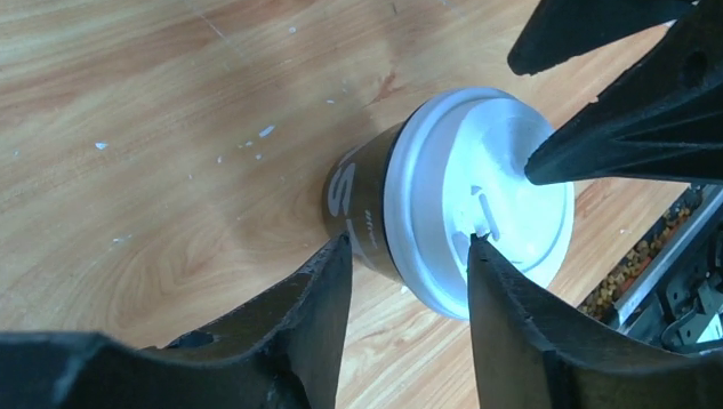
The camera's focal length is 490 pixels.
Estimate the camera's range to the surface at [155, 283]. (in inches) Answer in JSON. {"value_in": 8.9}
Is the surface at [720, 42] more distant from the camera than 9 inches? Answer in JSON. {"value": false}
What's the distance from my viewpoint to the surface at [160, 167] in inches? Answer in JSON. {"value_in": 8.9}
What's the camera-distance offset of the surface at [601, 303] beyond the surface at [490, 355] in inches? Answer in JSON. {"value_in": 11.1}
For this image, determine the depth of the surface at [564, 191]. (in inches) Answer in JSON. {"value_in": 7.7}
